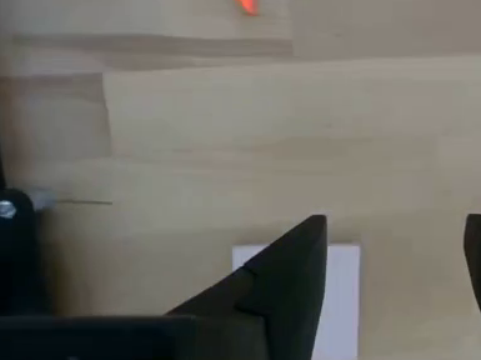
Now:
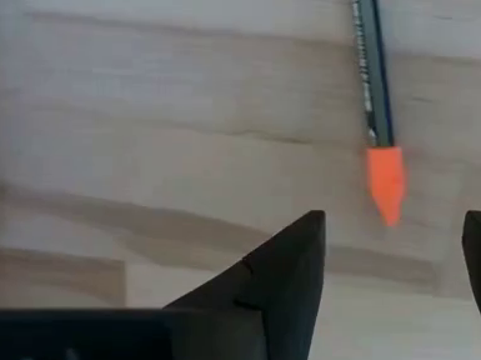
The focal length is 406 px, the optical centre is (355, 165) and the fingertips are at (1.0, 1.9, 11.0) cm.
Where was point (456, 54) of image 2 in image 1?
out of view
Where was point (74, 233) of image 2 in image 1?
[70, 59]
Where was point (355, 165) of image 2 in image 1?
out of view
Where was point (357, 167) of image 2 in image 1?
out of view
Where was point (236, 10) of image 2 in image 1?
out of view
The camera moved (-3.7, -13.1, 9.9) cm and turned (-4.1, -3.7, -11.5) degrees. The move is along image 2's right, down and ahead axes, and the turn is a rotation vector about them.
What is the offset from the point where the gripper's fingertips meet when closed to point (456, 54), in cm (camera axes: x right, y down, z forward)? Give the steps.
Match in image 1: out of view, so can't triangulate
Depth: about 12.2 cm
Right of the camera = (x - centre x) * depth / focal length = (456 - 355) * 12.2 / 406 = 3.0 cm
Down from the camera = (y - centre y) * depth / focal length = (54 - 165) * 12.2 / 406 = -3.3 cm
From the fingertips = (right, down, depth) - fingertips = (3.0, -3.3, 12.2) - (1.0, 1.9, 11.0) = (2.0, -5.2, 1.2) cm
Between the fingers? no
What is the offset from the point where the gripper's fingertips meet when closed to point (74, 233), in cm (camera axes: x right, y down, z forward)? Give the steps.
Match in image 1: (70, 59)
Lens distortion: small
With the camera's turn undone = (70, 59) rotated by (4.1, 3.7, 11.5) degrees = (129, -19)
Disparity in y = -19 - 233 = -252 px
Pixels from centre = -19 - 165 = -184 px
Depth = (focal length * move down - pixels from centre * move ahead) / disparity = (406 * (-13.1) - (-184) * 9.9) / (-252) = (-5318.6 - (-1821.6)) / (-252) = -3497 / (-252) = 13.9 cm
Right of the camera: about -9.8 cm
Down from the camera: about 2.4 cm
From the fingertips = (right, down, depth) - fingertips = (-9.8, 2.4, 13.9) - (1.0, 1.9, 11.0) = (-10.8, 0.5, 2.9) cm
Between the fingers? no
